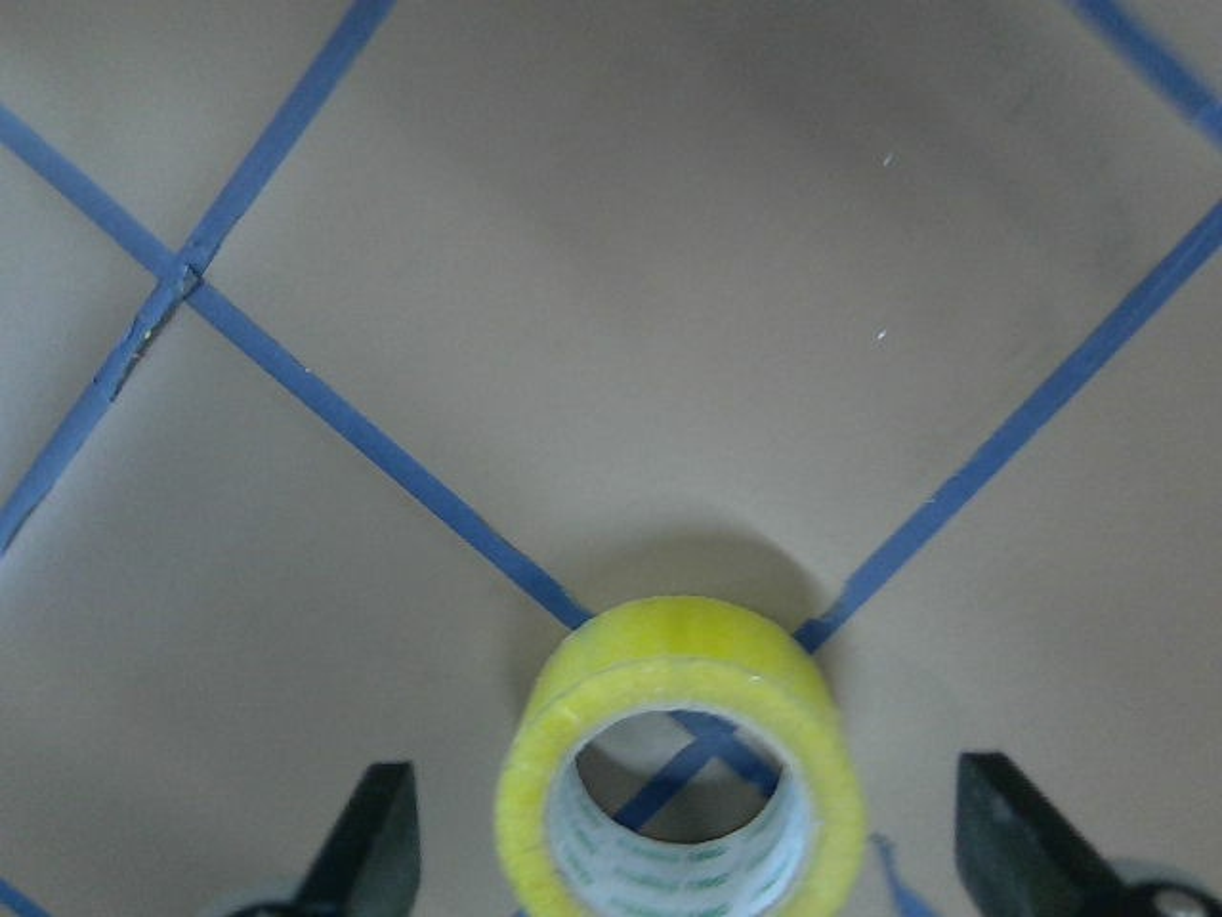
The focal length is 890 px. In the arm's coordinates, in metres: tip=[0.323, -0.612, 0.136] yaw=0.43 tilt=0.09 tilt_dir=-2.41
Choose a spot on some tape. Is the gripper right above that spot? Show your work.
Tape: at (669, 654)
Spot straight below the gripper: (688, 569)
Gap right in the picture ≈ -0.005 m
Gap up in the picture ≈ -0.014 m
Picture right, in the arm's axes = (cos(yaw), sin(yaw)) = (cos(0.43), sin(0.43)) = (0.909, 0.417)
Picture up, in the arm's axes = (-sin(yaw), cos(yaw)) = (-0.417, 0.909)
Move = gap right * picture right + gap up * picture up = -0.005 * (0.909, 0.417) + (-0.014) * (-0.417, 0.909) = (0.001, -0.015) m
Goal = tip + move = (0.323, -0.612) + (0.001, -0.015) = (0.324, -0.627) m
Distance to move = sqrt(0.001^2 + (-0.015)^2) = 0.015 m
Lined up (within 0.02 m)? 0.015 < 0.02, so yes
